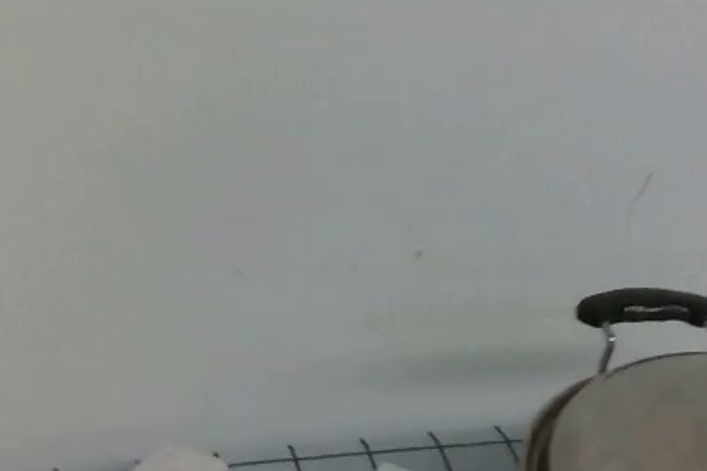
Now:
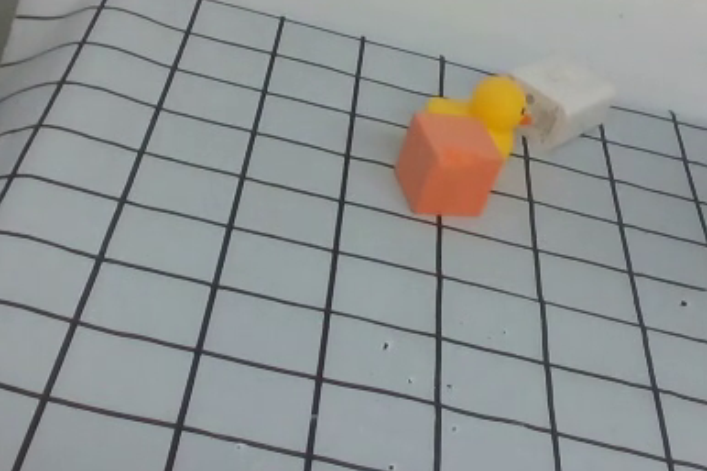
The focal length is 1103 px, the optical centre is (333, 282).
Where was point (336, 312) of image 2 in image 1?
out of view
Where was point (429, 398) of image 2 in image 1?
out of view
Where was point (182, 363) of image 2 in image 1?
out of view
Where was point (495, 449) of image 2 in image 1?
out of view
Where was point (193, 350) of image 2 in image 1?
out of view
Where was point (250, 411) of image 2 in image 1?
out of view
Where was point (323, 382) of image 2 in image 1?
out of view
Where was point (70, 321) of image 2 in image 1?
out of view
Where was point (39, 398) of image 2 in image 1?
out of view
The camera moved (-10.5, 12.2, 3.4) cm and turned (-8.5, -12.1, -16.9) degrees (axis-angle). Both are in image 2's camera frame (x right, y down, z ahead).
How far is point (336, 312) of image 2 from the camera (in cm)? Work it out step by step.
In image 1: out of view, so can't triangulate
Depth by eye: about 47.9 cm
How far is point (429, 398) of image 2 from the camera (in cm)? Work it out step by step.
In image 1: out of view, so can't triangulate
Depth by eye: about 45.2 cm
